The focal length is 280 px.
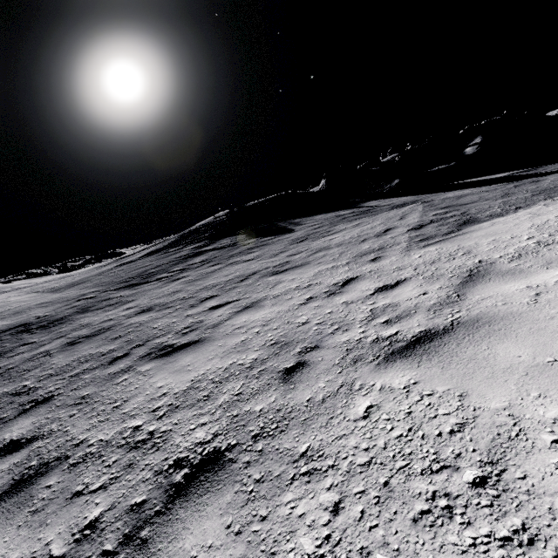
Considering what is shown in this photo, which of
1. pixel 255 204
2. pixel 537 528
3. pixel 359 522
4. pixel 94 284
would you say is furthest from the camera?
pixel 255 204

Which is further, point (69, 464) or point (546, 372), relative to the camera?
point (69, 464)

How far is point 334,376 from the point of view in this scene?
287cm

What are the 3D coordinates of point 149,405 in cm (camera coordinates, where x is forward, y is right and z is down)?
(355, -165, 162)

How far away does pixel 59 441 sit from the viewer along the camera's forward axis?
3479mm

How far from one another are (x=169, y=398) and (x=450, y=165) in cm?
7103

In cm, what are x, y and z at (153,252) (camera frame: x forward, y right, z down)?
(2231, -1008, -213)

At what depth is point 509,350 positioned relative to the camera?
215 centimetres

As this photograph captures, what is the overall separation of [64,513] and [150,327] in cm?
471

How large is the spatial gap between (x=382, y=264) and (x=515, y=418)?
4.42 metres

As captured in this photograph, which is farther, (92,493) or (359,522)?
(92,493)

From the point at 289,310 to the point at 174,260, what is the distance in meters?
12.8

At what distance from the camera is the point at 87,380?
4977mm

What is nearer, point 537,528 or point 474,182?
point 537,528

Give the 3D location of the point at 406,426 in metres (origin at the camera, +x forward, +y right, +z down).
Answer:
(1.94, 0.89, 1.03)

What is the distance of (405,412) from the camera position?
205 cm

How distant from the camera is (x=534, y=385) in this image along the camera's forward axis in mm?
1791

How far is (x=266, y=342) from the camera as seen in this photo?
4133 mm

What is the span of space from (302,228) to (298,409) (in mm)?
13109

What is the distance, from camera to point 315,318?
14.3 ft

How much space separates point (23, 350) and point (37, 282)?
112ft

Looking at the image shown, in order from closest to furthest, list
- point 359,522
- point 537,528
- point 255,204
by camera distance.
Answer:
point 537,528
point 359,522
point 255,204

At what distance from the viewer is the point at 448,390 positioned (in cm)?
206
